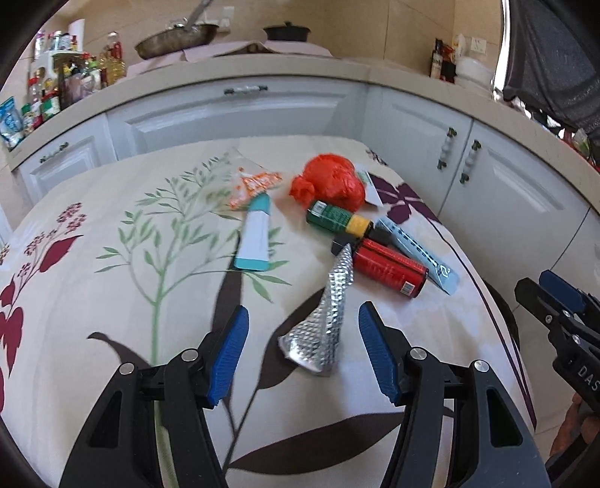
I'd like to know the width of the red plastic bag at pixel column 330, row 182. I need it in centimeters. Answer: It measures about 6.6 centimeters.
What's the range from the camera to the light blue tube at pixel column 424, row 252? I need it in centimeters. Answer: Close to 17.0 centimeters.
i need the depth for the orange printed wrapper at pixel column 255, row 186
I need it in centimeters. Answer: Somewhere near 20.5 centimeters.
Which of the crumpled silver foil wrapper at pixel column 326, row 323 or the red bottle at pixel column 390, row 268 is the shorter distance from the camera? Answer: It looks like the crumpled silver foil wrapper is nearer.
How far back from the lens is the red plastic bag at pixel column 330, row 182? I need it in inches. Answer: The camera is 7.3 inches from the red plastic bag at pixel column 330, row 182.
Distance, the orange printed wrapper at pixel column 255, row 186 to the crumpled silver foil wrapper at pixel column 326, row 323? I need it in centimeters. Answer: 14.4 centimeters
